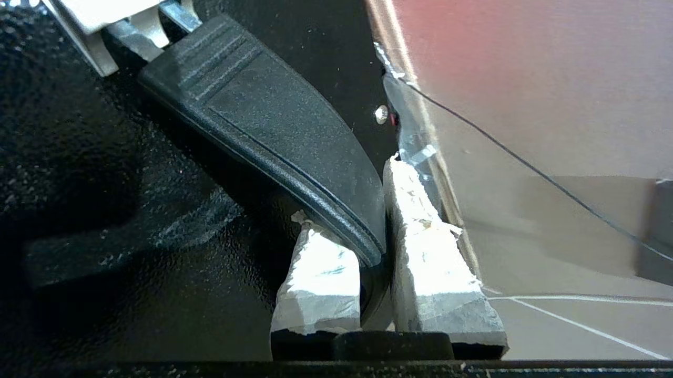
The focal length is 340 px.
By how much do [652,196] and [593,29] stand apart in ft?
0.668

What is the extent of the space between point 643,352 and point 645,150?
42.4cm

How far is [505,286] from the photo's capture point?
2.016 feet

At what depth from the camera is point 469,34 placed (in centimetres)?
32.2

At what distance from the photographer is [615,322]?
0.535 meters

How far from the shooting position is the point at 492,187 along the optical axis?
0.456 meters

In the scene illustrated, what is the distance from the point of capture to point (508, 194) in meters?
0.453

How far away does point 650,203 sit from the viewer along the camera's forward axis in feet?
1.199

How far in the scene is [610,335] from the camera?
564 mm

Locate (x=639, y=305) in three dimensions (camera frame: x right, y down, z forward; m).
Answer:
(0.433, 0.167, 0.487)

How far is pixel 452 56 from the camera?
0.347 meters

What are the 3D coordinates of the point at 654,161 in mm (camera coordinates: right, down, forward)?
(311, -29, 332)

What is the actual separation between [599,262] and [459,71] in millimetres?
342

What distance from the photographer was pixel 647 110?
30.3 centimetres

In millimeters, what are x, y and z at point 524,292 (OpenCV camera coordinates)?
(327, 180, 595)
